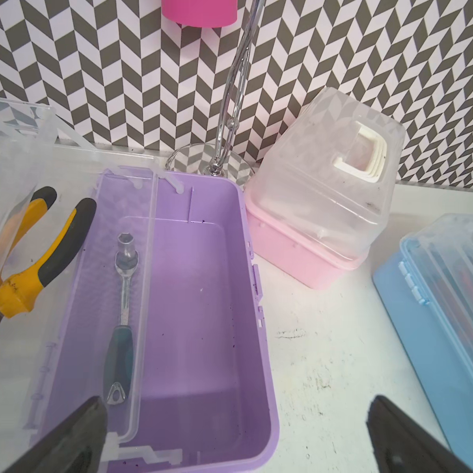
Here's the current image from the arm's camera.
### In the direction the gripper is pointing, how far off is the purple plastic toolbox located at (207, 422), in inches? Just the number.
3.5

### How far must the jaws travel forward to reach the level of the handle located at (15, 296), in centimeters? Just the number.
8.1

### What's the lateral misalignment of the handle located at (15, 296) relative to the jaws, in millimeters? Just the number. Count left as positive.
136

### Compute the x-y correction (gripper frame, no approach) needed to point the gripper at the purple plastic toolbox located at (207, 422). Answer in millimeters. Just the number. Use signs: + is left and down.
[11, 158]

